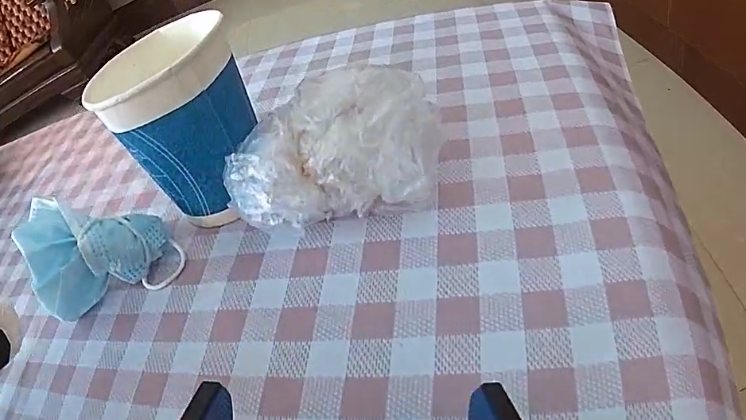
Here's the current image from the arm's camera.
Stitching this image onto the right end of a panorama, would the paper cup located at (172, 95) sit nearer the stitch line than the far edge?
yes
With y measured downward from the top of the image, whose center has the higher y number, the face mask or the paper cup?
the face mask
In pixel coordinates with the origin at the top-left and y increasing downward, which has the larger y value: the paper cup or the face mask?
the face mask
